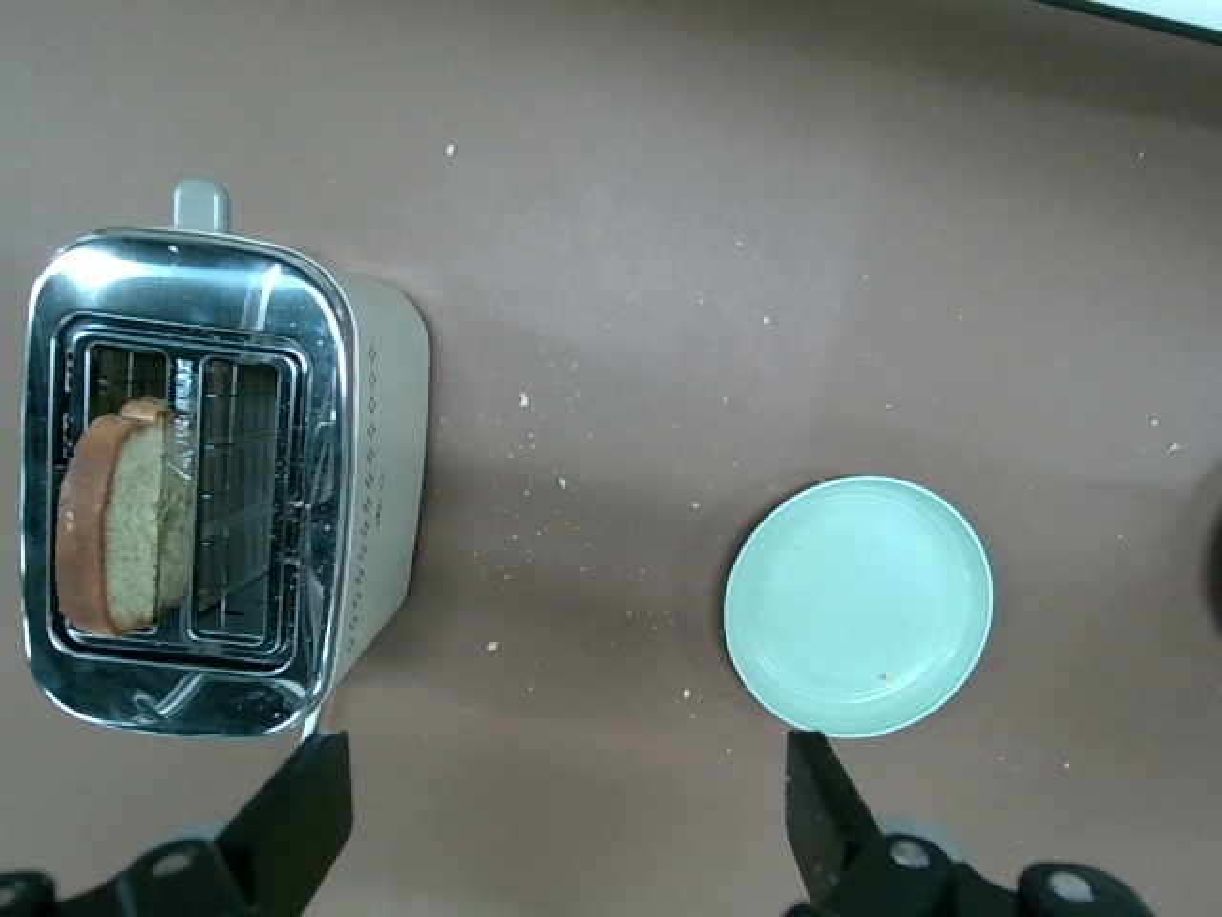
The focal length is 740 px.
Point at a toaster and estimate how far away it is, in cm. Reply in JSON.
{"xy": [287, 362], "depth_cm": 34.3}
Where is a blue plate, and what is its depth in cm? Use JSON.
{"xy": [860, 593], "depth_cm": 55.2}
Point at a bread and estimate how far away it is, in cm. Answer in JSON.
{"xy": [125, 530], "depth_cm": 31.8}
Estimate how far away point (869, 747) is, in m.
0.58
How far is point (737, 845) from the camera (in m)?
0.59
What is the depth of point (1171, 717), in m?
0.58
